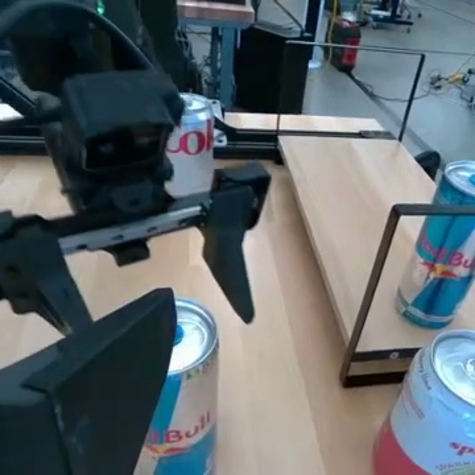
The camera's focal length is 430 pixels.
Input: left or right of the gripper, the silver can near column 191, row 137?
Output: Hmm, left.
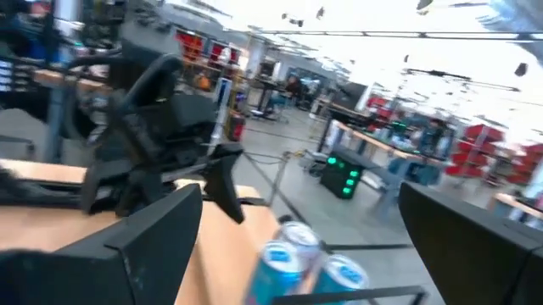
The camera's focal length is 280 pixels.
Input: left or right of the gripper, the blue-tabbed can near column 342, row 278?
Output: Hmm, right.
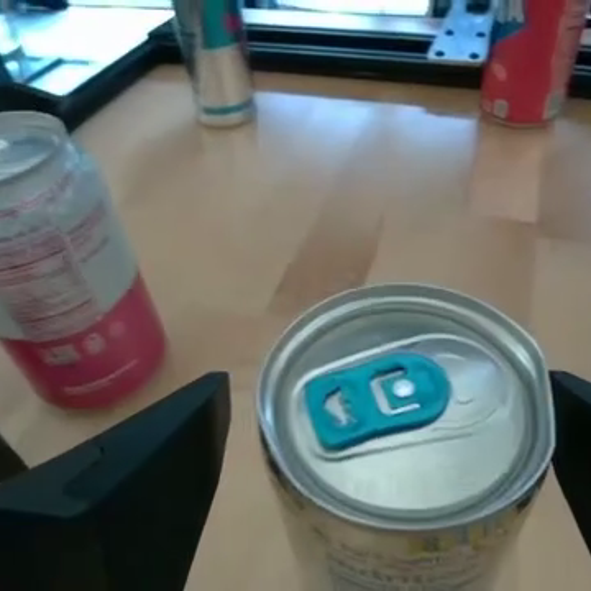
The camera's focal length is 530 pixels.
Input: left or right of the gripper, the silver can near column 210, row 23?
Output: Hmm, left.
